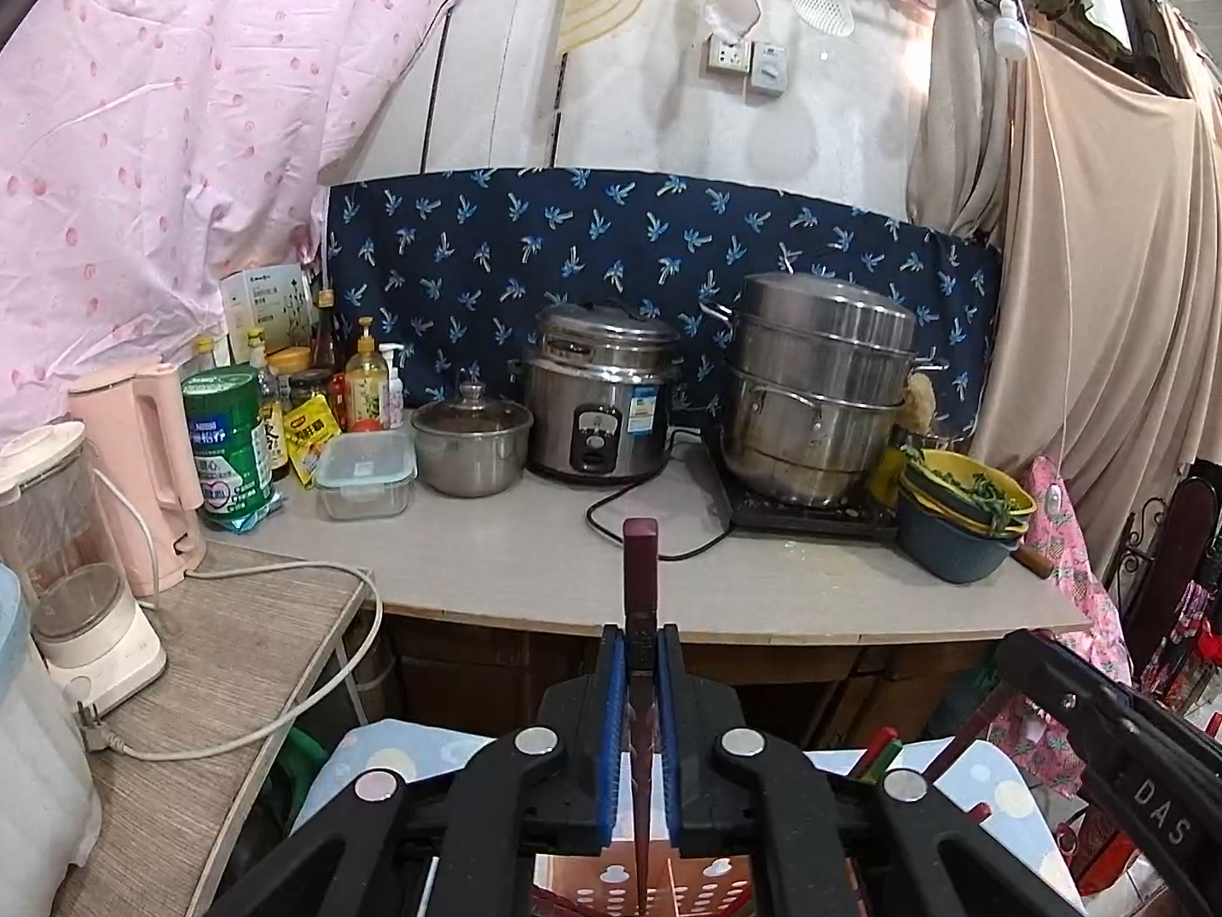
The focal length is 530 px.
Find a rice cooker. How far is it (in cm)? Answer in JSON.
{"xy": [603, 366], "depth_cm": 73.8}
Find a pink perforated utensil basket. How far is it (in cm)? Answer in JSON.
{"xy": [688, 890], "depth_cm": 24.8}
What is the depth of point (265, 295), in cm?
72.0
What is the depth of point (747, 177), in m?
0.944
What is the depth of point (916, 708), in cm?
83.5
